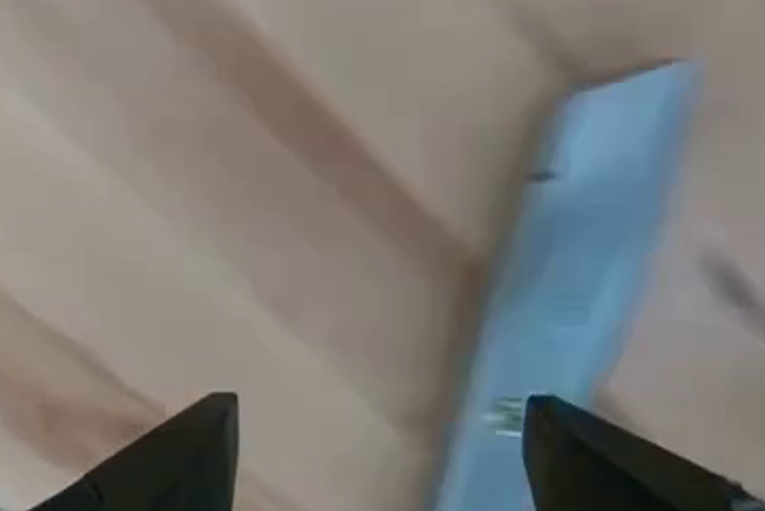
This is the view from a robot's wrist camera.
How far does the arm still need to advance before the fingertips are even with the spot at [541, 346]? 1.8 inches
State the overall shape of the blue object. Long and narrow, roughly rectangular
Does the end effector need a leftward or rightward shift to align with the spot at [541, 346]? right
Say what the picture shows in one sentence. A blurry close-up shows a long blue object on a wooden surface, with two dark gripper fingers at the bottom.
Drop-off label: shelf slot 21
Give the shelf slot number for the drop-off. The drop-off is shelf slot 21.
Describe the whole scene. A long, light blue object lies on a pale wooden surface with darker brown grain streaks. Two dark gripper fingers reach in from the bottom of the view, and the right one overlaps the blue object. The image is quite blurry.
